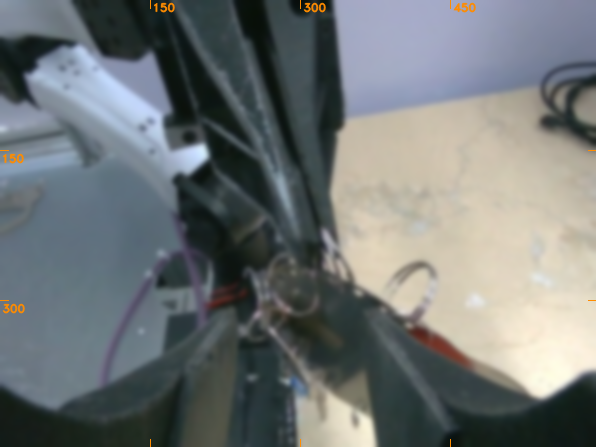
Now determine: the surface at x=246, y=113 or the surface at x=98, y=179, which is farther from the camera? The surface at x=98, y=179
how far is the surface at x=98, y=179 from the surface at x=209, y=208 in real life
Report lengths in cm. 36.3 cm
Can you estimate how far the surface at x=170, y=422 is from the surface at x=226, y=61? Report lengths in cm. 10.5 cm
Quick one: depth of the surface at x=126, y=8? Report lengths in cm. 25.7 cm
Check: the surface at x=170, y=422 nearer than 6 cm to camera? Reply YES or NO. NO
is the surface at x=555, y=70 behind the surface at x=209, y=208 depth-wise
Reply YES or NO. YES
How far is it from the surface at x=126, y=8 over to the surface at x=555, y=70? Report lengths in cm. 60.9 cm
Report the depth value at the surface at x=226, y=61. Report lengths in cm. 14.5 cm
